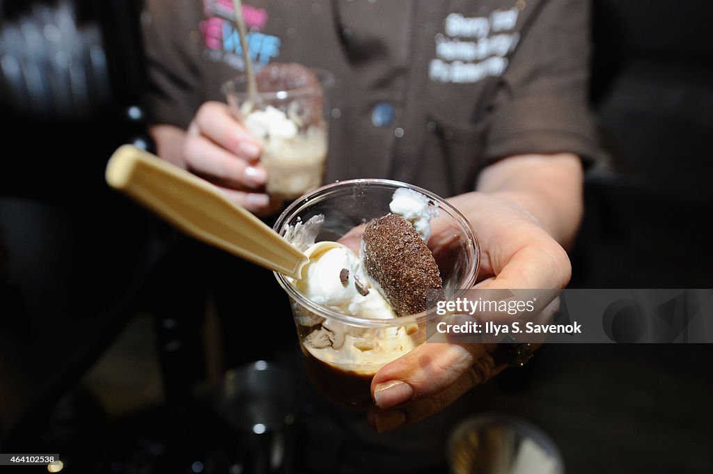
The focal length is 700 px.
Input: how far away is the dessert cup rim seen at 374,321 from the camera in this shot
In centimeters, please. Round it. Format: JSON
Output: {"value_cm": 24}
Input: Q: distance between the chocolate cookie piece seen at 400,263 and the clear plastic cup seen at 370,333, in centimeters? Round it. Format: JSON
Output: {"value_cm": 3}
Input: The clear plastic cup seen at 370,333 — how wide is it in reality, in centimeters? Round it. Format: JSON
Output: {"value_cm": 7}
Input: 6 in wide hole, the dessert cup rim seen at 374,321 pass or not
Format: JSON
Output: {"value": true}
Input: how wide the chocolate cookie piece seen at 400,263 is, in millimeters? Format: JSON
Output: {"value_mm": 24}
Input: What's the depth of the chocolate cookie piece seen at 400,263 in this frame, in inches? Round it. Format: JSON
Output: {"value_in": 10}
